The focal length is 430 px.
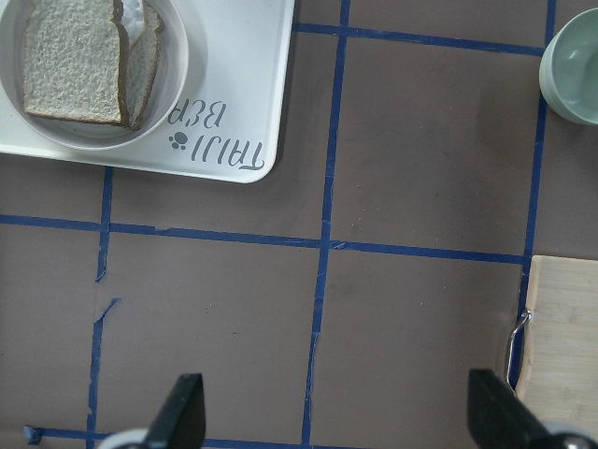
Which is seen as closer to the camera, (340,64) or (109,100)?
(109,100)

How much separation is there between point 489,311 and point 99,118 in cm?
47.4

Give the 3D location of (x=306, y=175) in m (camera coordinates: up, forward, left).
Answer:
(0.055, 0.487, -0.007)

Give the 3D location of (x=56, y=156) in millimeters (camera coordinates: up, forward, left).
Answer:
(74, 472, 266)

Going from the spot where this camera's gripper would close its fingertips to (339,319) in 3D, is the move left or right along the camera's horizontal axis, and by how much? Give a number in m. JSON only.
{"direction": "right", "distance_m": 0.032}

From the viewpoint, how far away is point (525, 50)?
0.490 metres

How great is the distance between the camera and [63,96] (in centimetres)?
44.1

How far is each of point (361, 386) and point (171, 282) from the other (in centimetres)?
24.6

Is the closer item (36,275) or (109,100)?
(109,100)

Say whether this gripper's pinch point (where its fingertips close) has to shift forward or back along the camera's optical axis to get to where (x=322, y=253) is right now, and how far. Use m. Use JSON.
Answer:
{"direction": "forward", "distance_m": 0.332}

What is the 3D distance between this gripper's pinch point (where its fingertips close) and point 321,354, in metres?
0.349

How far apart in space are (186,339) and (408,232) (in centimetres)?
27.8

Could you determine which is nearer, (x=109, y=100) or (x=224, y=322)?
(x=109, y=100)

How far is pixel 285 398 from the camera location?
1.632 ft

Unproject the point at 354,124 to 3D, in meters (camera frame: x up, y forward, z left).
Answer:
(0.111, 0.486, -0.060)

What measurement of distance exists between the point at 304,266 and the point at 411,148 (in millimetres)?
180

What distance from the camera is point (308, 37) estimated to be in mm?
480

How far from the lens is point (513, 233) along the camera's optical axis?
0.499 metres

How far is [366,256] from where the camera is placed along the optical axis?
494 mm

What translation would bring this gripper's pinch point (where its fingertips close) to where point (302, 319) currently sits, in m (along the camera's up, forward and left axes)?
(-0.050, 0.334, 0.010)

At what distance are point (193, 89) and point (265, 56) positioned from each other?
3.42 inches

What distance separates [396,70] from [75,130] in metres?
0.360

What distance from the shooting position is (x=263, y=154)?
481 mm

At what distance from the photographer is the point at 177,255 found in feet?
1.587

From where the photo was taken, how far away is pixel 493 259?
1.639 ft
